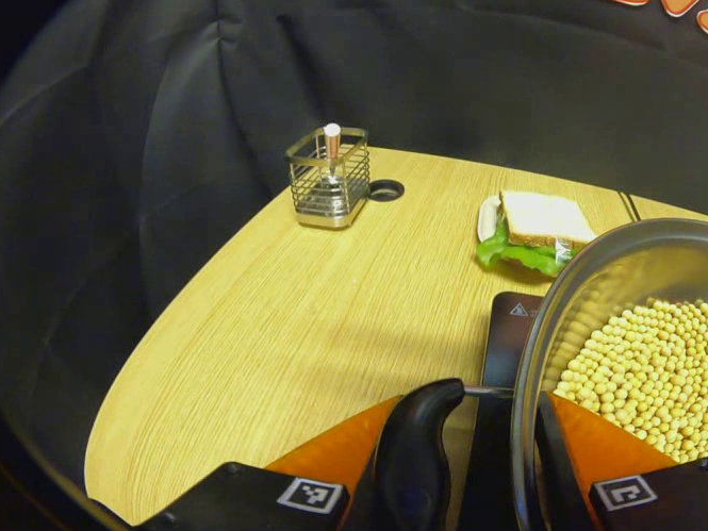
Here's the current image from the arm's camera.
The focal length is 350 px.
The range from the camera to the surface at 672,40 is 16.8 cm.
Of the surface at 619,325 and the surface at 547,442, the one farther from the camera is the surface at 619,325.
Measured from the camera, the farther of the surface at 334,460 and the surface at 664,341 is the surface at 664,341.
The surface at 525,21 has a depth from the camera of 25.9 cm.
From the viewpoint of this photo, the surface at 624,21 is 19.0 cm away.
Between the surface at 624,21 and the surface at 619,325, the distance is 38.1 cm.
